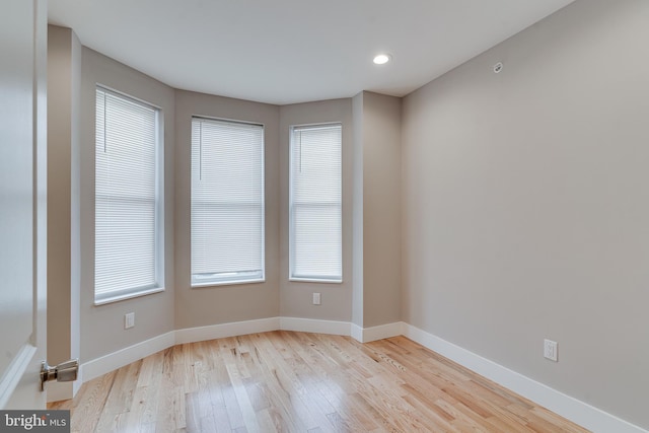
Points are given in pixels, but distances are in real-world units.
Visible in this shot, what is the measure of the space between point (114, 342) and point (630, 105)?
12.8 ft

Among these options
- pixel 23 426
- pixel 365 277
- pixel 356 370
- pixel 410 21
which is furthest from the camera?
pixel 365 277

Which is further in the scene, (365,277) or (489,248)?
(365,277)

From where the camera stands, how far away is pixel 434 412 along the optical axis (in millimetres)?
2064

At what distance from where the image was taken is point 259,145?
142 inches

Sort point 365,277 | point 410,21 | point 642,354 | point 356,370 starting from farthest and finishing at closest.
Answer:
point 365,277, point 356,370, point 410,21, point 642,354

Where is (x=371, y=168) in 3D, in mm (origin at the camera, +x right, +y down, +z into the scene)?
(488, -493, 3289)

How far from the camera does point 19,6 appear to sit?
1.90 feet

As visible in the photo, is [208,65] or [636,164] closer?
[636,164]

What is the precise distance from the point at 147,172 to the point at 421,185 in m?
2.64

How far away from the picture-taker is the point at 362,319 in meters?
3.25

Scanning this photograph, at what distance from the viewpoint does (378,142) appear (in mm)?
3336

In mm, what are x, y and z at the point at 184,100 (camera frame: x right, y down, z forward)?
(-1428, -1176, 3230)

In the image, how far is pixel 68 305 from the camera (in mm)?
2199

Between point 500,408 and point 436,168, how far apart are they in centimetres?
194

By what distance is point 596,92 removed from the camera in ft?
6.10

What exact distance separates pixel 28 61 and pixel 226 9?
1.68 metres

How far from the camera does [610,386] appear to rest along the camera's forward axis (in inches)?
70.3

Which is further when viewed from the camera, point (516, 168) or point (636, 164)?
point (516, 168)

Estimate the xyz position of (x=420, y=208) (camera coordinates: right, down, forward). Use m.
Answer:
(0.96, -0.08, 3.19)

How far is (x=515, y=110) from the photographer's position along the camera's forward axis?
230cm

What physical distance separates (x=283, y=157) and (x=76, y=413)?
274 centimetres

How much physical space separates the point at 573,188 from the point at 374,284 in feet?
6.22
